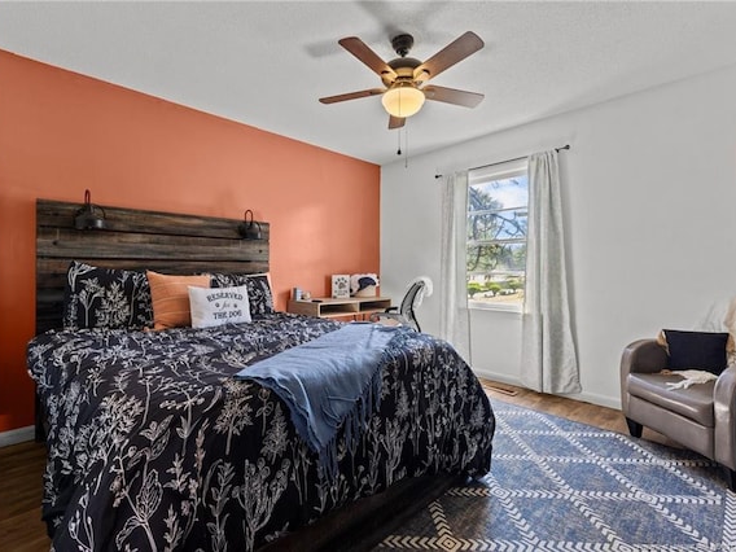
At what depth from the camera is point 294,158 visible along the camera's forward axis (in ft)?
13.2

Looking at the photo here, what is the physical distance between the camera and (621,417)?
9.75 feet

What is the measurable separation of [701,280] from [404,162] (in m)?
3.05

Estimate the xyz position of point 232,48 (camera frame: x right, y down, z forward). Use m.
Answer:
(-0.83, -1.39, 2.38)

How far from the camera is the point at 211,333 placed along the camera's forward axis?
2.27m

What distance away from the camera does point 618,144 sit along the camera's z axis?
3.14 metres

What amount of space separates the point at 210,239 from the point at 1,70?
1.63 meters

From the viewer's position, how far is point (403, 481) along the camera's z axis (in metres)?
1.78

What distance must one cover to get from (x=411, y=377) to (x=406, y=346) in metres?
0.16

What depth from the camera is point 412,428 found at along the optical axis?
69.7 inches

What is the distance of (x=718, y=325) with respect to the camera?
2.64 m

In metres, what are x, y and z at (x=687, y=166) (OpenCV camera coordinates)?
(2.27, -0.78, 2.82)

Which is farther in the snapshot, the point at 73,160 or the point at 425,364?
the point at 73,160

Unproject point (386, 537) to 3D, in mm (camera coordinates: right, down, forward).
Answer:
(78, 1089, 1636)

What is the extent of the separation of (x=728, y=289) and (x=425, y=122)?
8.44ft

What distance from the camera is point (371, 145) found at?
4.22m

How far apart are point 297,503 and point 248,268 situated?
2581mm

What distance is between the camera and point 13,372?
8.06 ft

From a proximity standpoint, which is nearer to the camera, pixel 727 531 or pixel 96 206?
pixel 727 531

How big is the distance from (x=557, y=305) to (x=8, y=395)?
4.09 meters

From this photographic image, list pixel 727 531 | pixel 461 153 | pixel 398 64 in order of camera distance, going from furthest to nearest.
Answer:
pixel 461 153 > pixel 398 64 > pixel 727 531

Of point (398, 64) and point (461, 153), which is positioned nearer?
point (398, 64)

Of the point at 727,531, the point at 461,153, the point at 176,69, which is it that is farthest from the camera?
the point at 461,153
